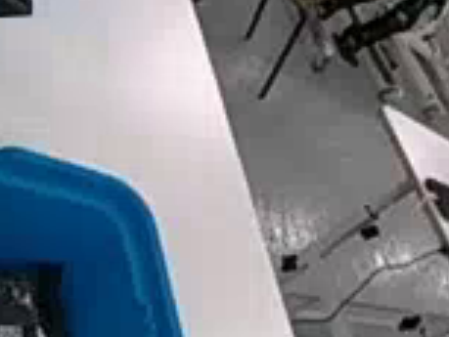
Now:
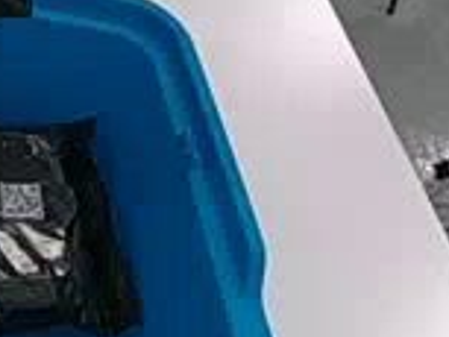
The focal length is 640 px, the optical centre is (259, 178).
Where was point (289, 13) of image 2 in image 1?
[202, 153]
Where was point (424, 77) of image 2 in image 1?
[281, 164]
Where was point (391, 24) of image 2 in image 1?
[260, 109]
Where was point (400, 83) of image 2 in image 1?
[260, 166]
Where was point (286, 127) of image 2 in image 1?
[192, 263]
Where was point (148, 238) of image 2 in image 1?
out of view
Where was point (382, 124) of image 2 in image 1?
[265, 264]
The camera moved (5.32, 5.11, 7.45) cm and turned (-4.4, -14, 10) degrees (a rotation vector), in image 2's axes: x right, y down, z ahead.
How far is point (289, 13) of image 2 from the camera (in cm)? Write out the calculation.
Match in image 1: (202, 153)
Lens distortion: small
Without the rotation = (202, 153) rotated by (4.4, 14, -10) degrees = (351, 100)
Shift in y = 100 − 13 = 87 px
Pixels from centre = 100 − 178 = -78 px
Depth = (focal length × move down − pixels from centre × move ahead) / shift = (640 × 5.11 − (-78) × 7.45) / 87 = (3270.4 − (-581.1)) / 87 = 3851.5 / 87 = 44.3 cm
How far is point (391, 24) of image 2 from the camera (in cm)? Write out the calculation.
Match in image 1: (260, 109)
Lens distortion: small
Without the rotation = (260, 109) rotated by (4.4, 14, -10) degrees = (403, 43)
Shift in y = 43 − 24 = 19 px
Pixels from centre = 43 − 178 = -135 px
Depth = (focal length × move down − pixels from centre × move ahead) / shift = (640 × 5.11 − (-135) × 7.45) / 19 = (3270.4 − (-1005.75)) / 19 = 4276.15 / 19 = 225.1 cm
